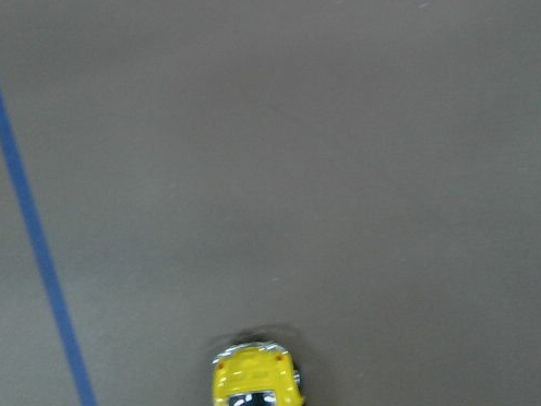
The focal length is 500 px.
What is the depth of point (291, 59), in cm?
28.0
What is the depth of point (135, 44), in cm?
29.2
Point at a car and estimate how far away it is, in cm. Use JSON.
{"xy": [255, 373], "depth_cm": 27.0}
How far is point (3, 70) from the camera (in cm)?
30.6
